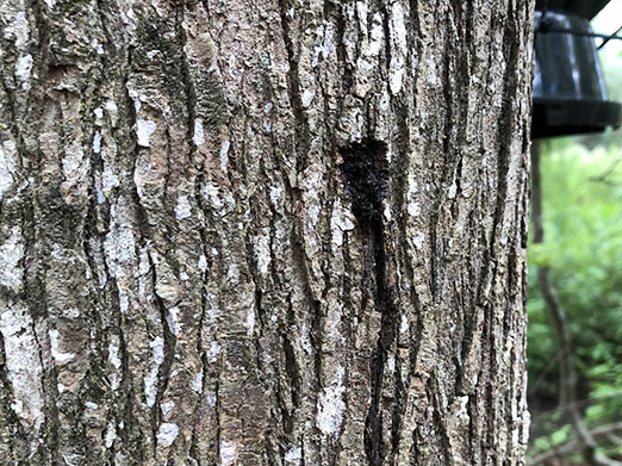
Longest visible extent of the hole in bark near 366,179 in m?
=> 0.033 meters.
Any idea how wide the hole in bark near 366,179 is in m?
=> 0.017 meters.
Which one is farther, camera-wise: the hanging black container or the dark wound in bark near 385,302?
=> The hanging black container.
